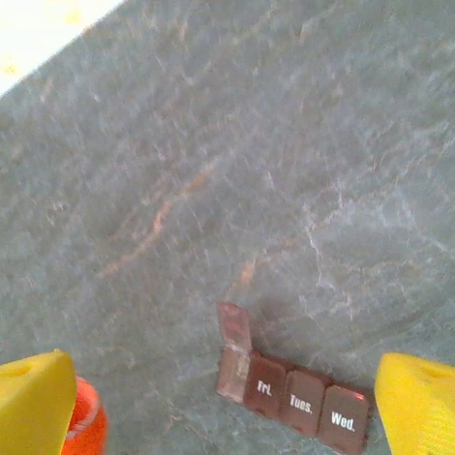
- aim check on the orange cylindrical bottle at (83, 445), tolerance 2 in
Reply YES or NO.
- NO.
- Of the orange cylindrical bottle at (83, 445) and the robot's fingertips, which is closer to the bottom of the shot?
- The orange cylindrical bottle at (83, 445) is closer to the bottom edge than the robot's fingertips.
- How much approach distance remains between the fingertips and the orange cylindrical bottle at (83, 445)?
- The axial distance from the jaws to the orange cylindrical bottle at (83, 445) is 4.8 cm.
